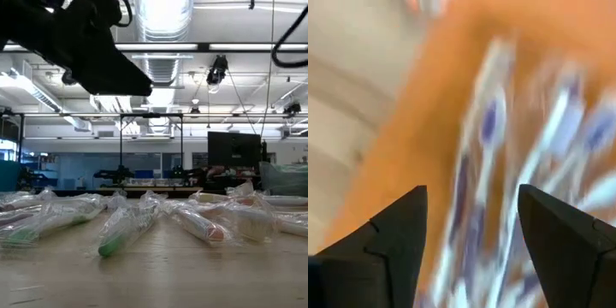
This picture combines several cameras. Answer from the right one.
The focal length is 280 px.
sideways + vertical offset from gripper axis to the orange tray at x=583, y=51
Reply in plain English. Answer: 6.6 cm right and 5.3 cm up in the end effector's frame.
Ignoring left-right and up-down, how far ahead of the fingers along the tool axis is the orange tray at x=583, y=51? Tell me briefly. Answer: Around 7.9 cm to go.
